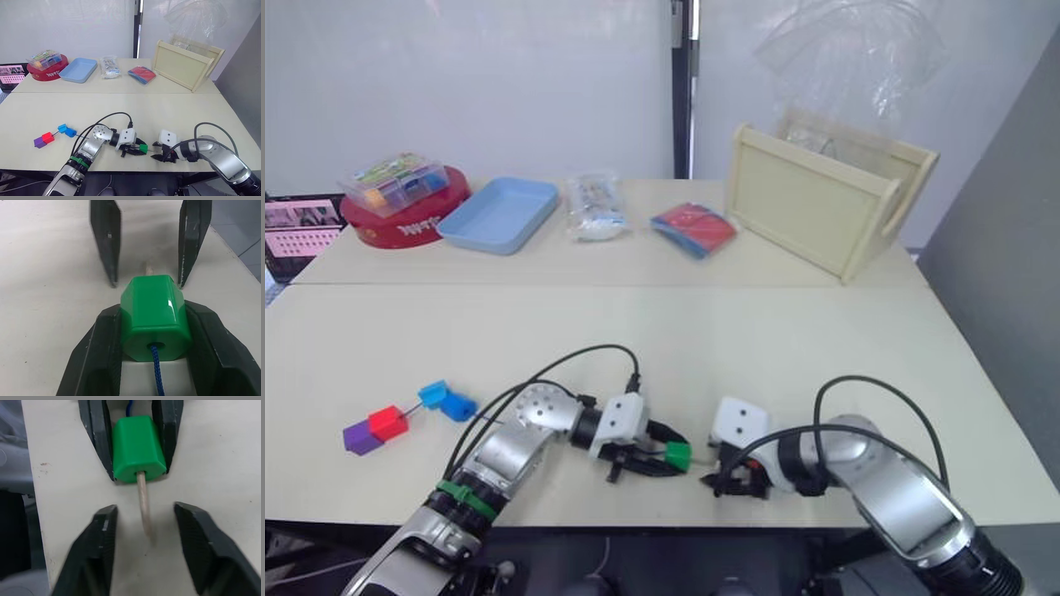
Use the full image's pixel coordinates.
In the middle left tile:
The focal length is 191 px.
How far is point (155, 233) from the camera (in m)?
0.152
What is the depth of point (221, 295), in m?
0.110
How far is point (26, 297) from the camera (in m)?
0.118
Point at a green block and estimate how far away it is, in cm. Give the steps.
Position in the image: (154, 316)
Edge pixels: (121, 319), (186, 317)
Size in the image = √((186 − 121)² + (319 − 317)²) = 65 px
Real size ≈ 2.8 cm
Distance = focal length × real size / size in the image = 191 × 2.8 / 65 = 8.2 cm
